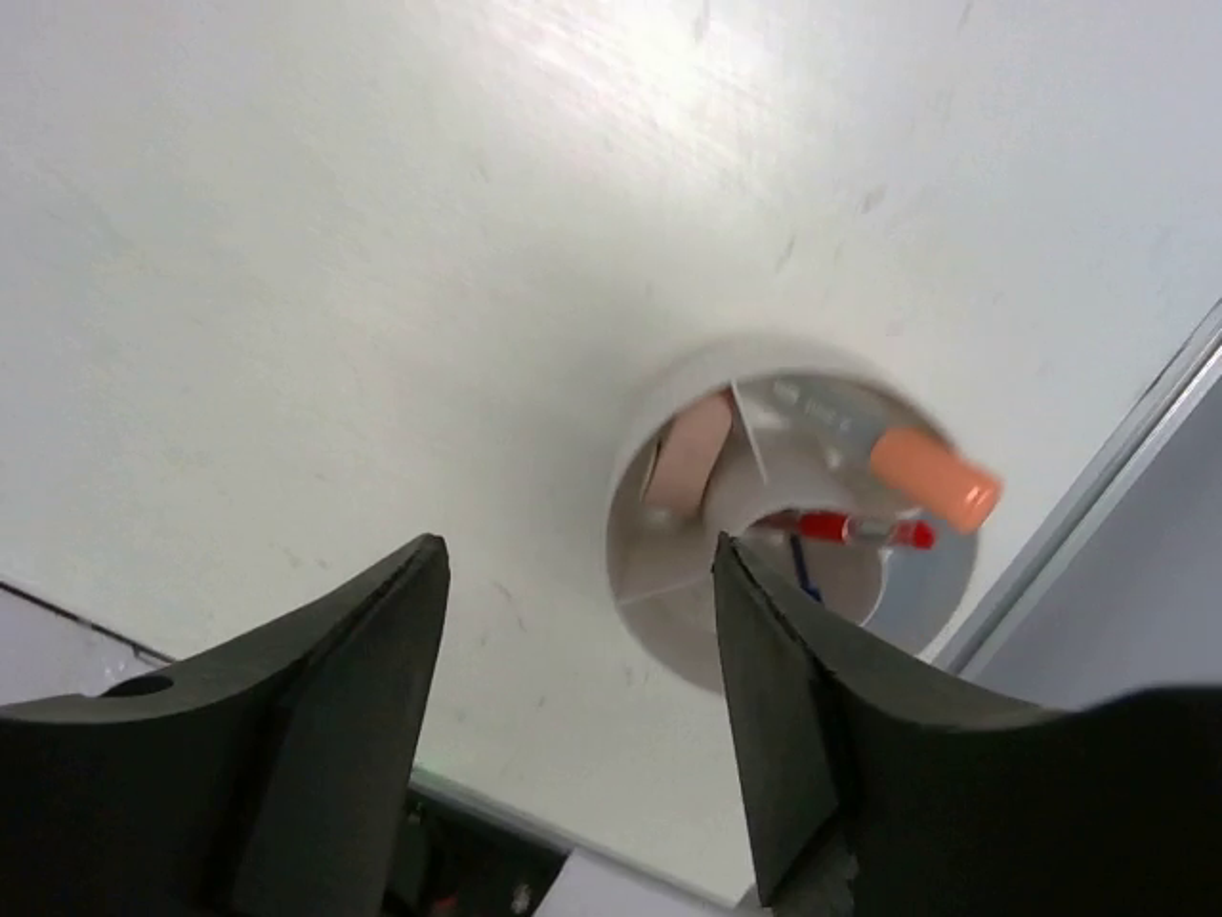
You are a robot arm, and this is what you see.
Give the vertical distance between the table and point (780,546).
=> It's 86 millimetres up.
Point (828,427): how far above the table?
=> Its height is 74 millimetres.
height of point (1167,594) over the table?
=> Its height is 27 millimetres.
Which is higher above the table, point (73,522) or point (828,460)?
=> It's point (828,460).
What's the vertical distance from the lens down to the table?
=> The camera is at 366 millimetres.
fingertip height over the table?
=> The drop is 232 millimetres.
